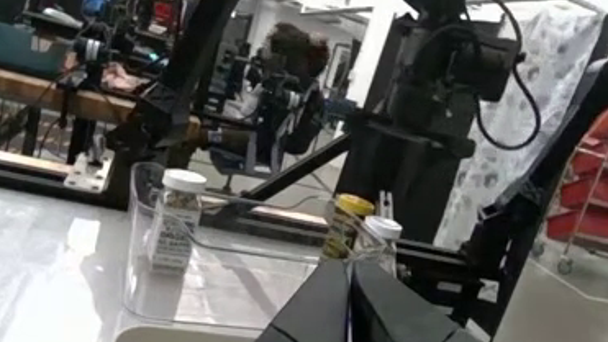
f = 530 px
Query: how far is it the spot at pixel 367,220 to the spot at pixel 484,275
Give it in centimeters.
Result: approx 36cm
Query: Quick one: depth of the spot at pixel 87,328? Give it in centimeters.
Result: It's about 43cm away.
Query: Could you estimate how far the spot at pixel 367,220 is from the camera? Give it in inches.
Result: Roughly 26in.
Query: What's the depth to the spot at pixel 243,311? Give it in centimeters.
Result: I'd estimate 54cm.
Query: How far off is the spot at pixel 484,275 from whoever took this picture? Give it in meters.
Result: Its depth is about 0.90m.
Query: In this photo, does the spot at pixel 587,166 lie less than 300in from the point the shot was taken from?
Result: yes
